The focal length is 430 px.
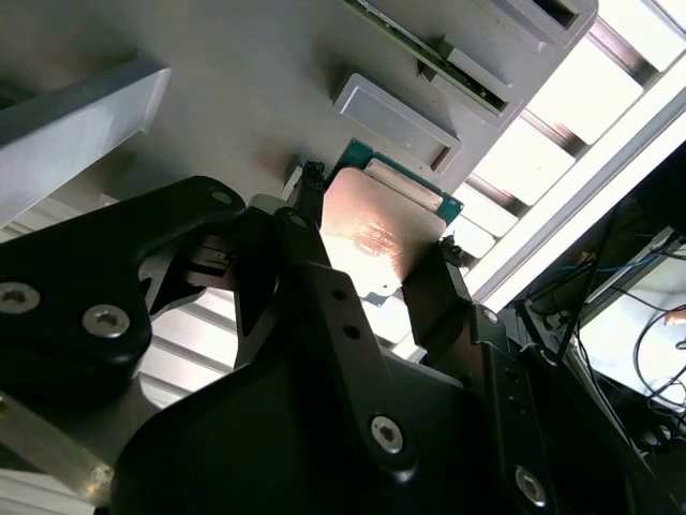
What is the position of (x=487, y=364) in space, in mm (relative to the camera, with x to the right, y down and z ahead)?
(32, 24, 93)

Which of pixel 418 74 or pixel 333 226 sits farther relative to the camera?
pixel 418 74

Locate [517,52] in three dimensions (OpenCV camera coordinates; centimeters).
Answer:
(7.4, -8.5, 17.6)

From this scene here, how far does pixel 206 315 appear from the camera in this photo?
0.889 ft

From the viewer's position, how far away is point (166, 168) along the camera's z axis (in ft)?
0.684

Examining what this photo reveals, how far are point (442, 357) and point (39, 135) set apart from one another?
122 mm

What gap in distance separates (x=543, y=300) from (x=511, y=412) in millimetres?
1367

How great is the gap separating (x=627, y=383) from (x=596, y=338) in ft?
0.889

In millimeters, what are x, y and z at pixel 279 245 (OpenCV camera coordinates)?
(-15, -3, 104)

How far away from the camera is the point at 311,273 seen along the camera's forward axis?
9.0cm

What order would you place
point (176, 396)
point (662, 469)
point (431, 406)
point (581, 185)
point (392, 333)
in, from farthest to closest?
point (662, 469) → point (176, 396) → point (392, 333) → point (581, 185) → point (431, 406)

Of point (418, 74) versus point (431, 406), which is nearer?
point (431, 406)

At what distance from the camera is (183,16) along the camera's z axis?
17.2 centimetres

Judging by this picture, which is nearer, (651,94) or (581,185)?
(651,94)

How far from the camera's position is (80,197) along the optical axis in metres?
0.218

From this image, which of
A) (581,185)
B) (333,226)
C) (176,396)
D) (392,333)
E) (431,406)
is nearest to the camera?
(431,406)

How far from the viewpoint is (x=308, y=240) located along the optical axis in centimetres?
10.7

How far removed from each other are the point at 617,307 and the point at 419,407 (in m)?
1.362

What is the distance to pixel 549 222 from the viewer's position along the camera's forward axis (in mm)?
231

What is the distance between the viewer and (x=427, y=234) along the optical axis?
0.150 metres

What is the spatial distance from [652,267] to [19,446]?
4.472 ft

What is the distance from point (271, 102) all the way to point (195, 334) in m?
0.162

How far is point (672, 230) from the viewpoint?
91.6 centimetres
